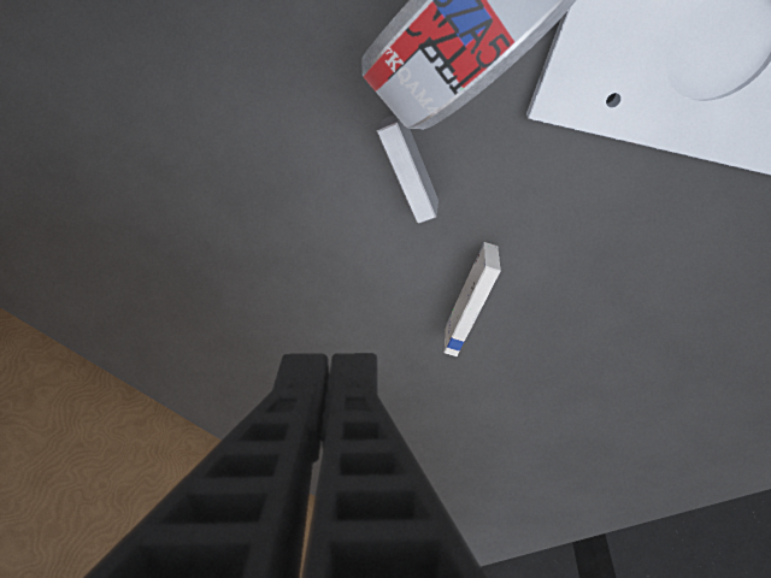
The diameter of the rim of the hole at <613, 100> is 6 millimetres.
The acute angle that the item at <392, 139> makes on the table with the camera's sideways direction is 65°.
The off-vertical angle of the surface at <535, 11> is 69°.
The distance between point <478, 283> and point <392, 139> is 93 millimetres.
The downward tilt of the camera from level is 54°.
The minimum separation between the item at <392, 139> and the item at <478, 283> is 39 millimetres.
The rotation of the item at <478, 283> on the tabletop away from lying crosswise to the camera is 76°.
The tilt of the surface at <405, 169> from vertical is 90°.
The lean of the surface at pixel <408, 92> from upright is 51°.
